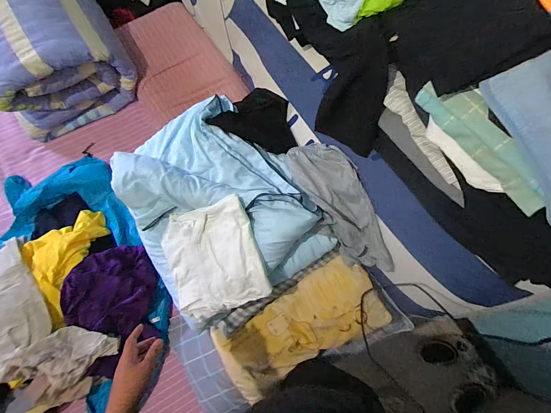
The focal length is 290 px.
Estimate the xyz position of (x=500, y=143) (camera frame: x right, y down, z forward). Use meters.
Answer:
(0.324, -0.091, 0.412)

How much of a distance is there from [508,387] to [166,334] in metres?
1.197

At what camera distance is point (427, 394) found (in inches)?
45.93

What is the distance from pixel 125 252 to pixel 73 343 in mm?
258

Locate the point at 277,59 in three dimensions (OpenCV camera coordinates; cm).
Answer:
(0.6, -41.2, 81.6)

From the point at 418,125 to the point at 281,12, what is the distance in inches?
16.13

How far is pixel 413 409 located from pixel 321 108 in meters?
1.120

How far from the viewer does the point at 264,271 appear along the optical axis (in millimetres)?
662

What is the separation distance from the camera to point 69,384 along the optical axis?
753mm

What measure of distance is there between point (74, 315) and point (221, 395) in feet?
1.414

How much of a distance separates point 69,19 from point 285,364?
3.836 ft

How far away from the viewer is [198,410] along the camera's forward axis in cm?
82.3

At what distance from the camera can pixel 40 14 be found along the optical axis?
0.837m

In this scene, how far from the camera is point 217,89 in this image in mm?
1032

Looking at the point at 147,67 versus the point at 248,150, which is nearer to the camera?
the point at 248,150

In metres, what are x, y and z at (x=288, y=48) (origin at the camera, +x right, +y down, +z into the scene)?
(0.036, -0.420, 0.771)

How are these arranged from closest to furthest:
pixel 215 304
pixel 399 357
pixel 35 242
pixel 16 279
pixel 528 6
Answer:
pixel 528 6 < pixel 215 304 < pixel 16 279 < pixel 35 242 < pixel 399 357

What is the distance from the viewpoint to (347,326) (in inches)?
28.51

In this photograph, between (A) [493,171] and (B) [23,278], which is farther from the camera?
(B) [23,278]

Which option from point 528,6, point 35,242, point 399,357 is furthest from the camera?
point 399,357

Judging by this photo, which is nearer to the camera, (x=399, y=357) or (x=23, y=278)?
(x=23, y=278)

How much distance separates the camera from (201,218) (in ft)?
2.388

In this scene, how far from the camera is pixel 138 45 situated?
1095 millimetres
